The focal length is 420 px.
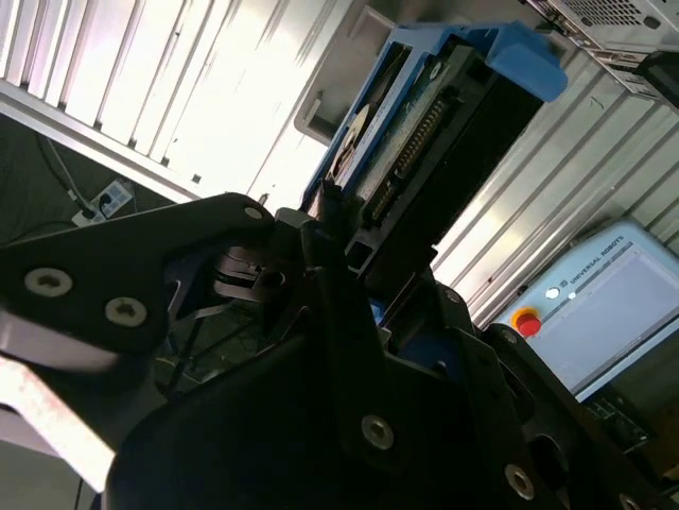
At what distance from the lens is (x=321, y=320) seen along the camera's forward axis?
3.26 inches

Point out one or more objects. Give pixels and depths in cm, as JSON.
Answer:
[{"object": "disk", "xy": [425, 139], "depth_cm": 11.7}]

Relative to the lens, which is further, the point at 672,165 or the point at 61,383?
the point at 672,165

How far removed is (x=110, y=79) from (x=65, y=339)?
1.576ft

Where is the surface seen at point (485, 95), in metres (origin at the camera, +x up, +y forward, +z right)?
(0.040, 0.105, 0.037)

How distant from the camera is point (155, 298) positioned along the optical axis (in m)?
0.073

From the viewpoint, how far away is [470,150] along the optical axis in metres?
0.111

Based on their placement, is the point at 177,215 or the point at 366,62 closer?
the point at 177,215

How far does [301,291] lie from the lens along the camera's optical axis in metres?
0.098

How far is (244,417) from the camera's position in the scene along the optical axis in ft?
0.211

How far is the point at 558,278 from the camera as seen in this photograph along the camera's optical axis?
531 millimetres

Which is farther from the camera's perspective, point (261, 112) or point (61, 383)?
point (261, 112)

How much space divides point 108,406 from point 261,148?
44.8 cm

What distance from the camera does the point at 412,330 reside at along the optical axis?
0.404 feet

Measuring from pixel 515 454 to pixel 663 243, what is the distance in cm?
62.6

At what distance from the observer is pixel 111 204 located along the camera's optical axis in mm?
1384

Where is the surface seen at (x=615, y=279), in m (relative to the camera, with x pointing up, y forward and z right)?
(-0.035, 0.537, 0.359)

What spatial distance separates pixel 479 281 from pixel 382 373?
537 mm
